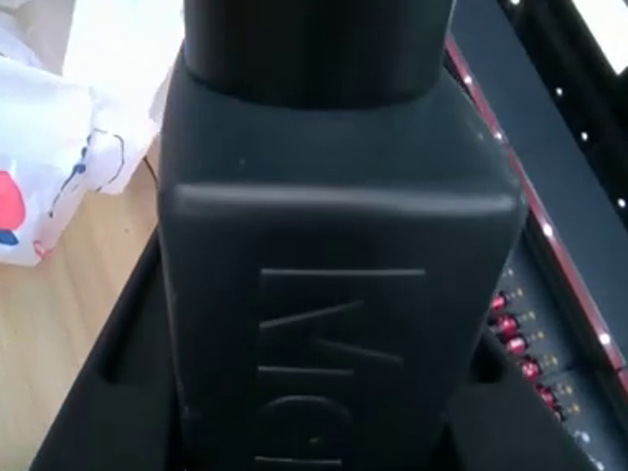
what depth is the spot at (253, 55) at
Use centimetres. 5 cm
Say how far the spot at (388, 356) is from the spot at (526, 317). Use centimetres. 204 cm
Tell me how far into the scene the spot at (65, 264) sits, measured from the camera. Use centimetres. 29 cm
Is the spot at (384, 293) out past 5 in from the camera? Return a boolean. false
